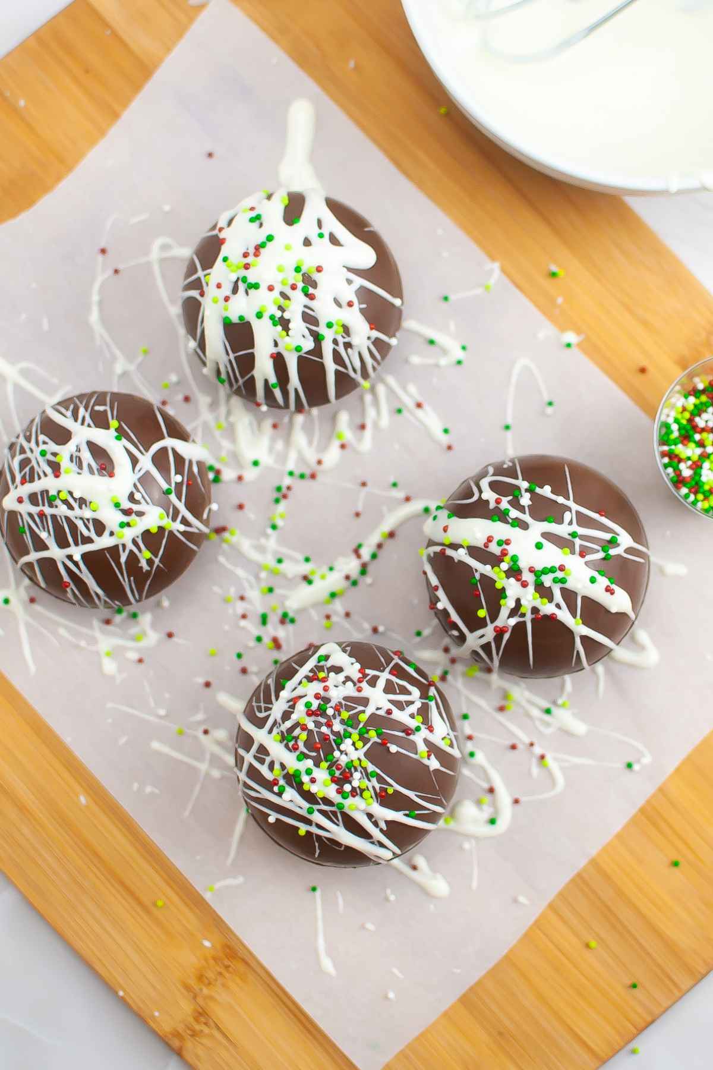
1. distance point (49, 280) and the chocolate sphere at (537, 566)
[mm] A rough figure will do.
approx. 182 millimetres
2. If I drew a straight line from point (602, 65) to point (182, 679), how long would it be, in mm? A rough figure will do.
approx. 229 millimetres
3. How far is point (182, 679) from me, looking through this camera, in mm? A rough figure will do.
approx. 354 millimetres
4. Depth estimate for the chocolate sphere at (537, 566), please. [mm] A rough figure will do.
approx. 313 millimetres
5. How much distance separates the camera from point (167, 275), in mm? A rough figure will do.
approx. 362 millimetres
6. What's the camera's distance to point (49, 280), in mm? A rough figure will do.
approx. 361 millimetres
